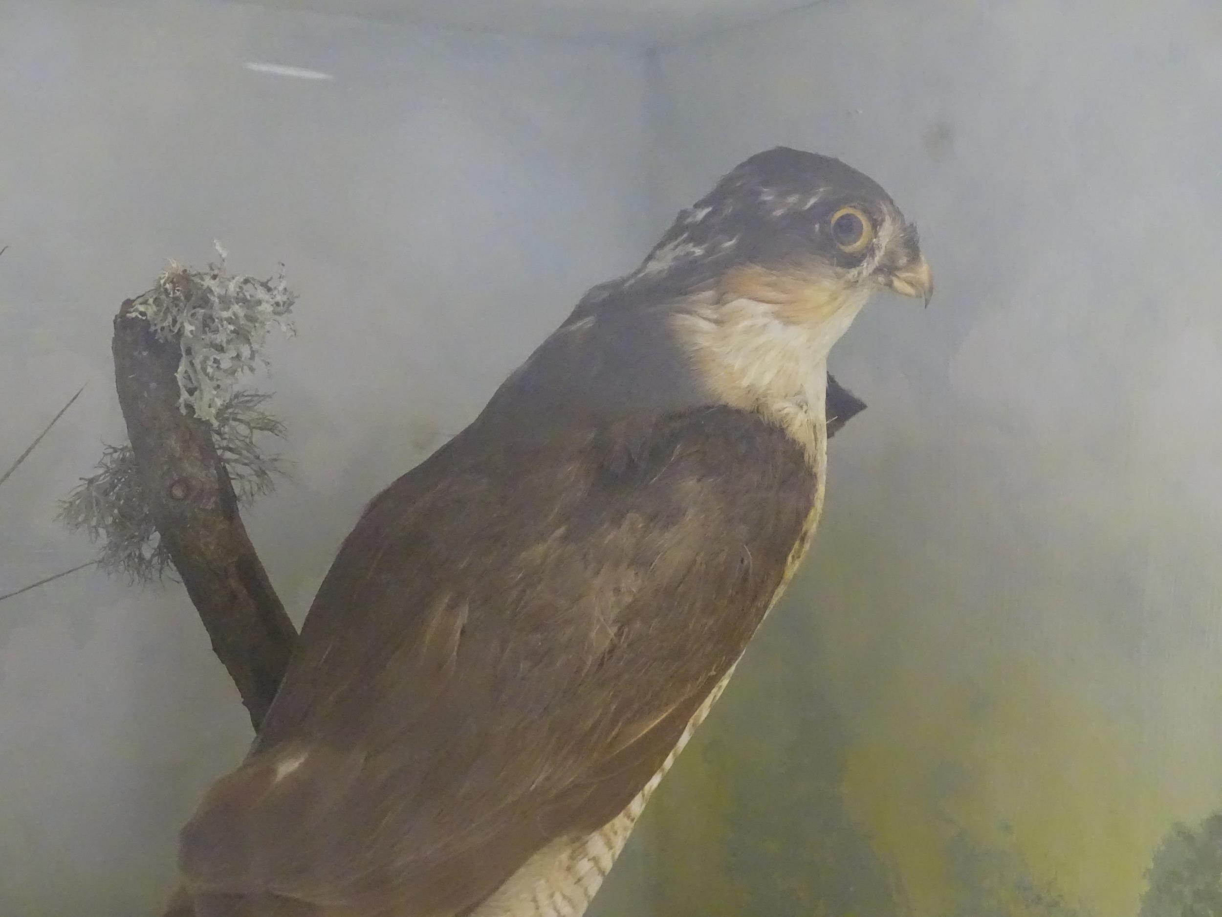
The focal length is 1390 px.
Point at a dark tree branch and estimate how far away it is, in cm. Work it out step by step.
Position in the image: (201, 516)
Endpoints: (120, 311), (270, 703)
Span in the image = √((270 − 120)² + (703 − 311)²) = 420 px
True span ≈ 10.5 cm
Distance from the camera = focal length × true span / span in the image = 1390 × 10.5 / 420 = 34.8 cm
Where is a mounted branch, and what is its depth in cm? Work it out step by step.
Position in the image: (196, 462)
Endpoints: (174, 268), (254, 726)
Span in the image = √((254 − 174)² + (726 − 268)²) = 465 px
True span ≈ 11.5 cm
Distance from the camera = focal length × true span / span in the image = 1390 × 11.5 / 465 = 34.4 cm
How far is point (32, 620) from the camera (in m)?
0.380
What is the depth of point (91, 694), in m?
0.387
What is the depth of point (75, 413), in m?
0.380
